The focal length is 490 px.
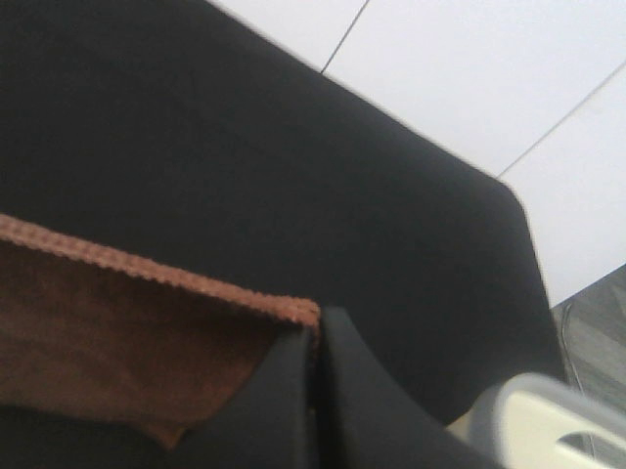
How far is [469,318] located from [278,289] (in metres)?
0.25

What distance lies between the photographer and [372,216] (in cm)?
55.8

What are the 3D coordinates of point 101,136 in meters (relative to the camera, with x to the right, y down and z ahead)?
(-0.176, -0.068, 0.409)

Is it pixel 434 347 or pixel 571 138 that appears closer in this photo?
pixel 434 347

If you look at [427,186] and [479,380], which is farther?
[427,186]

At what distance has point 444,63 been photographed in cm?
73.1

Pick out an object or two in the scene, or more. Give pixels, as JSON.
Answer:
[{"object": "stitched hem", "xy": [147, 270]}]

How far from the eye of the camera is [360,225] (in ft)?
1.76

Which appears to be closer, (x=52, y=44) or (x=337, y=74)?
(x=52, y=44)

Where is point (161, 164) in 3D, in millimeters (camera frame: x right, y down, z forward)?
(-132, -46, 428)

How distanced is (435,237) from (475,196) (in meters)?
0.17

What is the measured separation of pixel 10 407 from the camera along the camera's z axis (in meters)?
0.27

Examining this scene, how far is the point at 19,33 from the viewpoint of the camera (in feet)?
1.39

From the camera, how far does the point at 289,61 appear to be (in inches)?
25.66

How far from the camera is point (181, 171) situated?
43.6 centimetres

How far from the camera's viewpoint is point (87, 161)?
38.8 centimetres

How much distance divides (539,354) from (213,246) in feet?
1.41

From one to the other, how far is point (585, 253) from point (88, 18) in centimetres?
97.0
